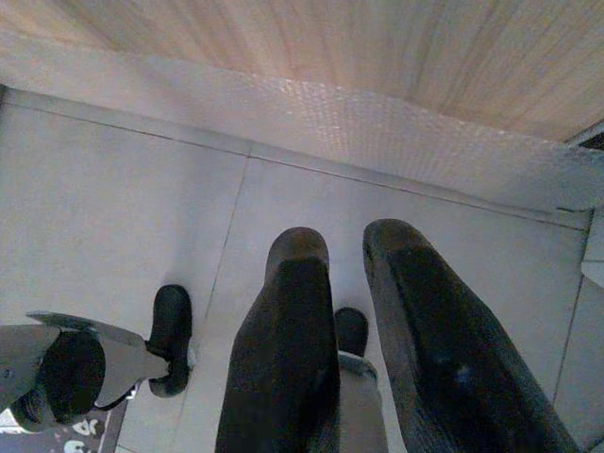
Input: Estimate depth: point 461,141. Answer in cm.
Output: about 40.8 centimetres
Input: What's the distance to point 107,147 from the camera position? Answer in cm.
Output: about 74.0 centimetres
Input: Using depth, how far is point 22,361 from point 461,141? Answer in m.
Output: about 0.471 metres
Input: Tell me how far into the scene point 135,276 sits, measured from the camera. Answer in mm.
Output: about 715 millimetres
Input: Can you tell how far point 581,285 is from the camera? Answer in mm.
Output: about 594 millimetres
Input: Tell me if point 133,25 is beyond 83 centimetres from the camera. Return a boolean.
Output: false
